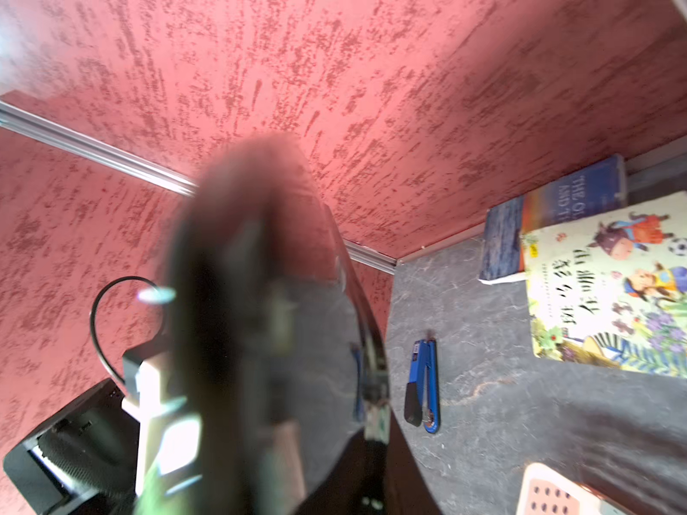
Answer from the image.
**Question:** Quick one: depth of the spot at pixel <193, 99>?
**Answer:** 45.9 cm

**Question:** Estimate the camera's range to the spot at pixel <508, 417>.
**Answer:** 42.0 cm

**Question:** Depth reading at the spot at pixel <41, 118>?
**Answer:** 60.1 cm

